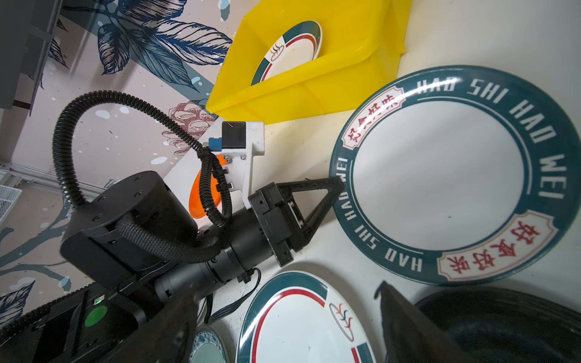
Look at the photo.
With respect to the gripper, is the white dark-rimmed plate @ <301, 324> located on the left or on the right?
Right

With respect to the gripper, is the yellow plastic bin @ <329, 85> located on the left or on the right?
Right

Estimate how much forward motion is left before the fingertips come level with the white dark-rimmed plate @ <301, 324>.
7.9cm

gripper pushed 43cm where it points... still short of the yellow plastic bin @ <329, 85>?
No

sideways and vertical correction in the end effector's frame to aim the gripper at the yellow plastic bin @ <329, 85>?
5.1cm right; 7.2cm up

